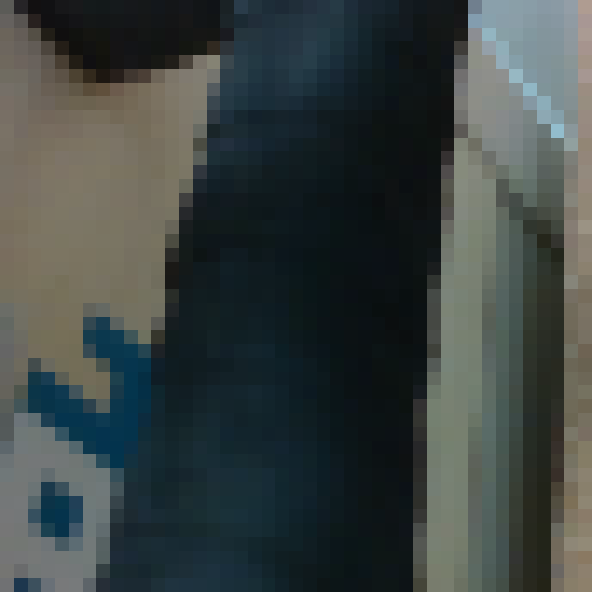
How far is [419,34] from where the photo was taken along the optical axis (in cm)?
17.2

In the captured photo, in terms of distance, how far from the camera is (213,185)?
16.2 centimetres

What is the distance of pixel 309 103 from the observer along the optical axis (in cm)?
16.2

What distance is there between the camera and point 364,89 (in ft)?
0.538

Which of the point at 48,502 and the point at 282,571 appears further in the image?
the point at 48,502

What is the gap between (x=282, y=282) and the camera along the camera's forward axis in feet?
0.492

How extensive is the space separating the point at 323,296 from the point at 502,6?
10.70 inches

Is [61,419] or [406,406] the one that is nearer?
[406,406]

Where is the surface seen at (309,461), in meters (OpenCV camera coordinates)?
(0.001, 0.016, 0.137)

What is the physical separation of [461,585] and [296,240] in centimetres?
16.6

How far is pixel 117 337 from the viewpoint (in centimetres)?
23.3

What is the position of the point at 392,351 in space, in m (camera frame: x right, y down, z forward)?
(0.010, 0.006, 0.148)

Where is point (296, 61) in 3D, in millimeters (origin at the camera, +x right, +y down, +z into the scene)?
(0, -27, 166)

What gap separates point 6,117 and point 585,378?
15.0 cm

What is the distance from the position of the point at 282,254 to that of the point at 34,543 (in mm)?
78

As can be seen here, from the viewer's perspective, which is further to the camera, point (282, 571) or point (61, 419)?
point (61, 419)

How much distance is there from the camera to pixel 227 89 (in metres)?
0.171

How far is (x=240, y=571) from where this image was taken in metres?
0.130

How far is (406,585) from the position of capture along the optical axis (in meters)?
0.138

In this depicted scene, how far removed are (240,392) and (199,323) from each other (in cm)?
1.1

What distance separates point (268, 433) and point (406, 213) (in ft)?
0.108
